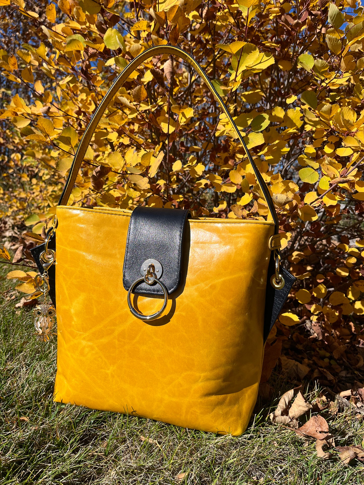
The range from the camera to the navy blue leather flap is 566 mm.
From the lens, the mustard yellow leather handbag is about 555 mm away.
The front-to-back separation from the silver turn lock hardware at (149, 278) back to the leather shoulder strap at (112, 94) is 86 mm.
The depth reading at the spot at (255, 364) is 572 mm.
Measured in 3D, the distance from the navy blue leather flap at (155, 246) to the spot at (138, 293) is 66 mm.
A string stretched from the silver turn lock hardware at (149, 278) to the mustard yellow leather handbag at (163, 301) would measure 36 mm.
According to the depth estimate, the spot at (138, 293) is 564 mm from the camera.
